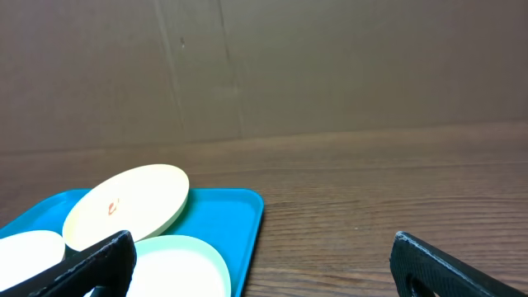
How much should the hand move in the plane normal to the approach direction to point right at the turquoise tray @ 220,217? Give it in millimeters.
62 to the left and 185 down
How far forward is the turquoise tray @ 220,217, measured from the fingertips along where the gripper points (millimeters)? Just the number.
242
